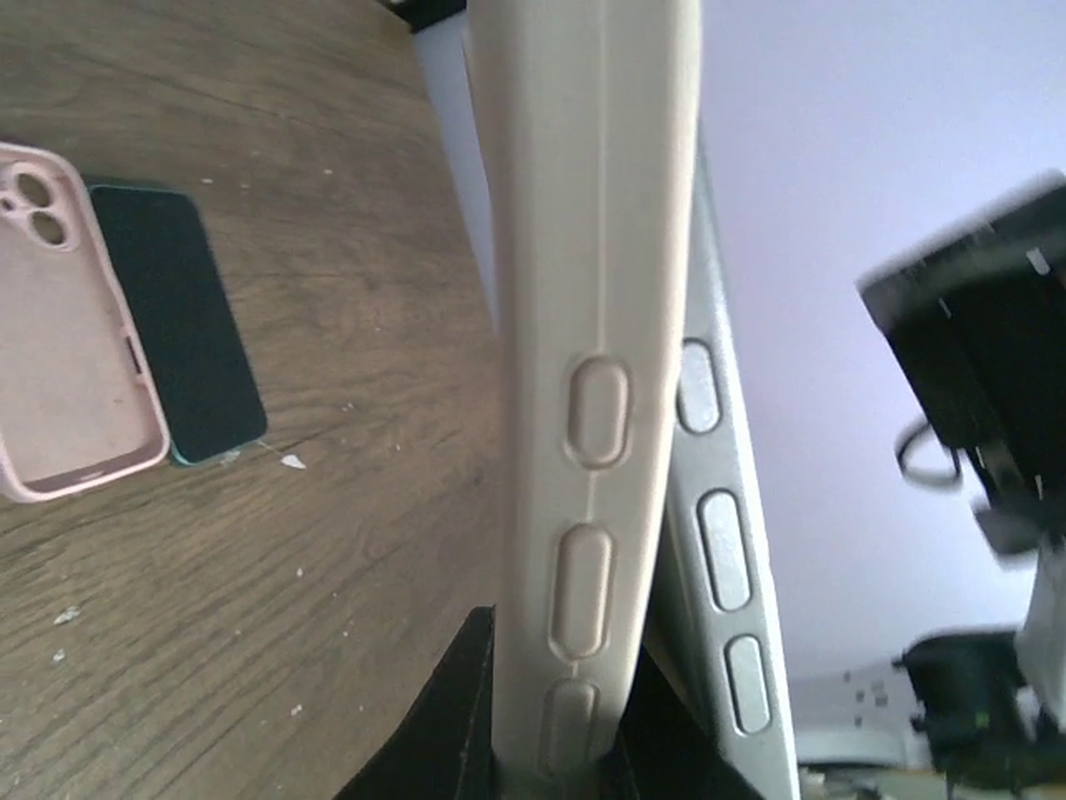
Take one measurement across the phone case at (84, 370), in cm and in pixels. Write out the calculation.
Actual size ~ 14.3 cm
Edge pixels: (84, 190), (84, 489)
Size in the image = 489 - 190 = 299 px
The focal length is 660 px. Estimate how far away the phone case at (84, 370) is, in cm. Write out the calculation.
Depth = focal length * actual size / size in the image = 660 * 14.3 / 299 = 31.6 cm
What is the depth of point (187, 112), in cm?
39.8
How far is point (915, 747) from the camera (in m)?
0.445
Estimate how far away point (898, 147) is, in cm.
69.3
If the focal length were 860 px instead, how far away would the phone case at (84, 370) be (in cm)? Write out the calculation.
Depth = focal length * actual size / size in the image = 860 * 14.3 / 299 = 41.1 cm
